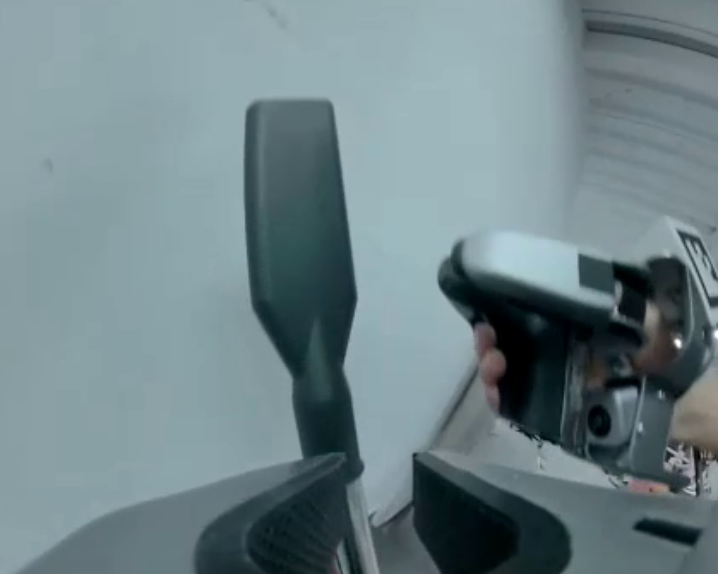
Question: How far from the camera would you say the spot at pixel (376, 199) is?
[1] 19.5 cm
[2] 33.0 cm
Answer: 2

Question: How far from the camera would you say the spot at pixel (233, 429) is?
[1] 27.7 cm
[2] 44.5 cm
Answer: 1

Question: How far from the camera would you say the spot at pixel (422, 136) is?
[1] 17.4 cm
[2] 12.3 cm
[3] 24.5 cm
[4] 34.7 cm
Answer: 4

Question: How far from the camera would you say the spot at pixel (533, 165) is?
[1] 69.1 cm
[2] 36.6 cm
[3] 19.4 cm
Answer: 1

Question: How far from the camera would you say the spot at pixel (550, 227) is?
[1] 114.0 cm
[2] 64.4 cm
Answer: 1

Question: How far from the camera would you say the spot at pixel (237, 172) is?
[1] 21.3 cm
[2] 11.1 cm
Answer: 1

